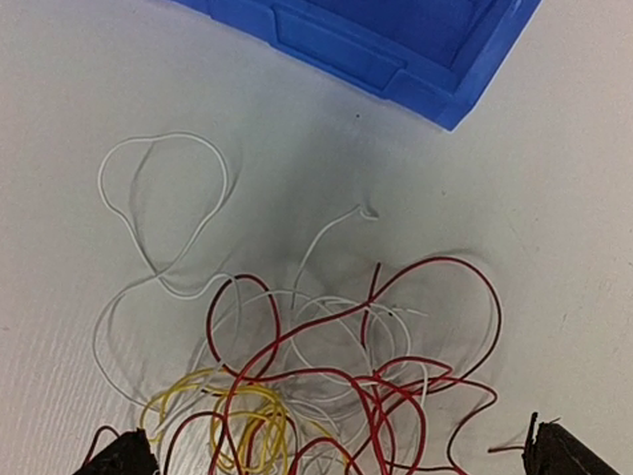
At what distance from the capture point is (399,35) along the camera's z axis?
0.272 m

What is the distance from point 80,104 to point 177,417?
7.48 inches

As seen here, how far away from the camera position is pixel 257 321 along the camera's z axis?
23.6 cm

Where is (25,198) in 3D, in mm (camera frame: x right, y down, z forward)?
(-173, -22, 234)

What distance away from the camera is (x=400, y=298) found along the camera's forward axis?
246 millimetres

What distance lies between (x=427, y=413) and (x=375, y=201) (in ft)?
0.401

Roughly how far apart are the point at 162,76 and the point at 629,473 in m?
0.408

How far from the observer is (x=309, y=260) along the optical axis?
245 millimetres

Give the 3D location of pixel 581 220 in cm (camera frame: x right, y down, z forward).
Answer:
(17.4, -1.1, 26.5)

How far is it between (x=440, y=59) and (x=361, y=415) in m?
0.221

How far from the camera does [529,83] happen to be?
27.9 centimetres

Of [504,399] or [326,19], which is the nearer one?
[326,19]

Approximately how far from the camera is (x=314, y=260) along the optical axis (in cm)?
24.5

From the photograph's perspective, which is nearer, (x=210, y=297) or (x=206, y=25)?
(x=210, y=297)

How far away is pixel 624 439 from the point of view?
0.797ft

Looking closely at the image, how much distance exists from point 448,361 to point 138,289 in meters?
0.174

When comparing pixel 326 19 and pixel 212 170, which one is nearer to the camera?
pixel 326 19

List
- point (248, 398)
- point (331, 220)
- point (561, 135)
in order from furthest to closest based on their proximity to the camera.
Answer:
1. point (561, 135)
2. point (331, 220)
3. point (248, 398)

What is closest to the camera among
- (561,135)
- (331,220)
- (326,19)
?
(326,19)

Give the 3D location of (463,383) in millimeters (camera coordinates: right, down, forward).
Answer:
(82, 83, 241)

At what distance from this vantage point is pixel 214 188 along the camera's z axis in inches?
9.68

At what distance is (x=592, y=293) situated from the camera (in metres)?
0.258

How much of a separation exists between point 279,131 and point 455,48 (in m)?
0.130
